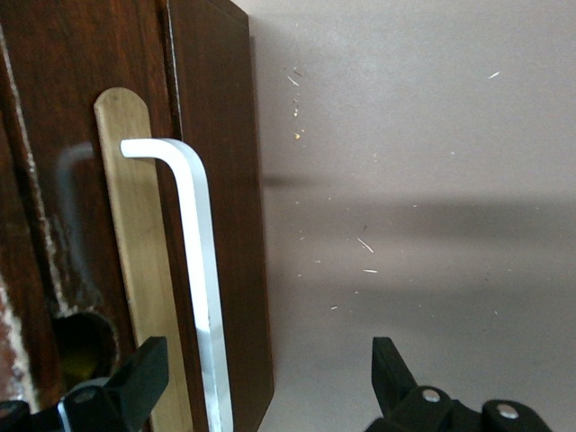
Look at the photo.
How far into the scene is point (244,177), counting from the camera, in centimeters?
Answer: 26.5 cm.
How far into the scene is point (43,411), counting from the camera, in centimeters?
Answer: 10.8 cm.
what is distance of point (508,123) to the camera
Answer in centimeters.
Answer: 23.6 cm.
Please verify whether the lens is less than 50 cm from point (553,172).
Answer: Yes.
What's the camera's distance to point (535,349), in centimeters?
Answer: 26.9 cm.
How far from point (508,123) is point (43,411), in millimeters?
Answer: 288 mm.
